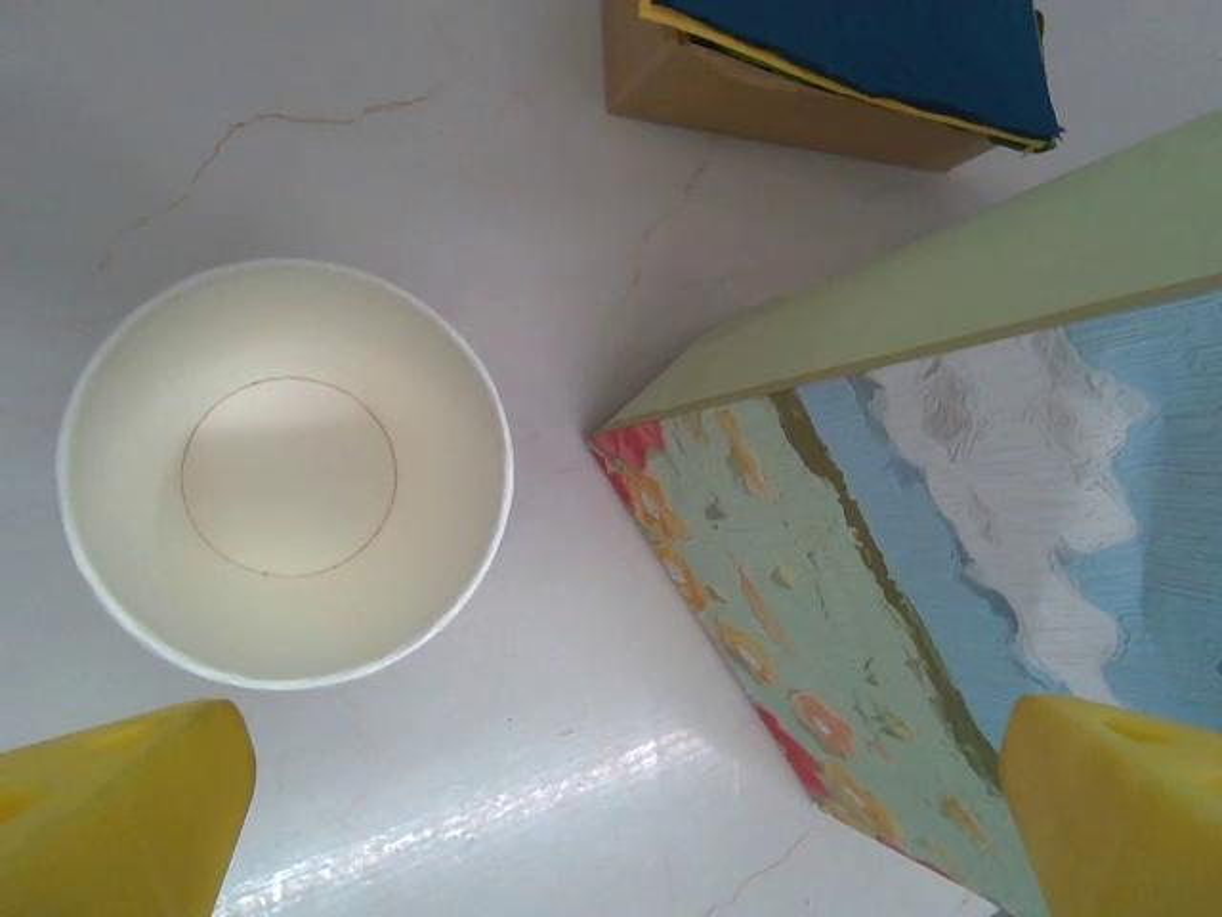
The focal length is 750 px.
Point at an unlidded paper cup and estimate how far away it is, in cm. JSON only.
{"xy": [287, 457], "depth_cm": 23.2}
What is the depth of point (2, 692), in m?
0.224
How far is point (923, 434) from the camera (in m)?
0.159
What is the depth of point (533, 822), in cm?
29.3
